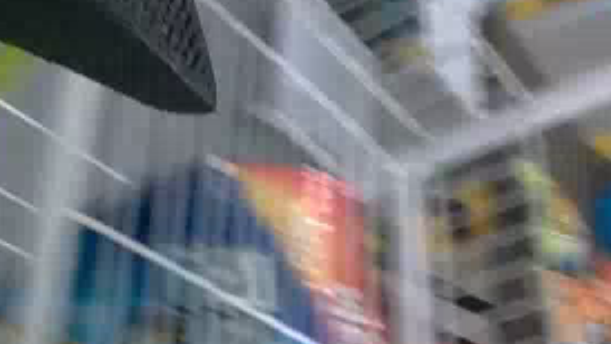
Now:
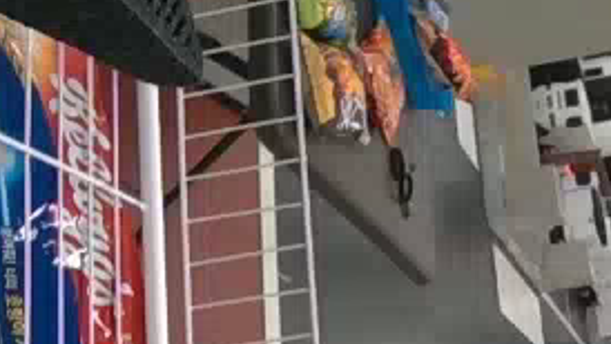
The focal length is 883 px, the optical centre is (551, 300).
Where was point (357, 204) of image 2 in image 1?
out of view
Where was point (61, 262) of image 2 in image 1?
out of view
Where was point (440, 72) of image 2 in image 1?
out of view
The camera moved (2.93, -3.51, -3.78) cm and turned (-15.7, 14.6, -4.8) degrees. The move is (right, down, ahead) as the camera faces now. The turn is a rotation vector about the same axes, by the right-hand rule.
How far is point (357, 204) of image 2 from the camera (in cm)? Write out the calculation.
Match in image 1: out of view, so can't triangulate
Depth ≈ 141.3 cm
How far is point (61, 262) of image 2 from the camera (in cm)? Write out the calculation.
Match in image 1: out of view, so can't triangulate
Depth ≈ 46.9 cm
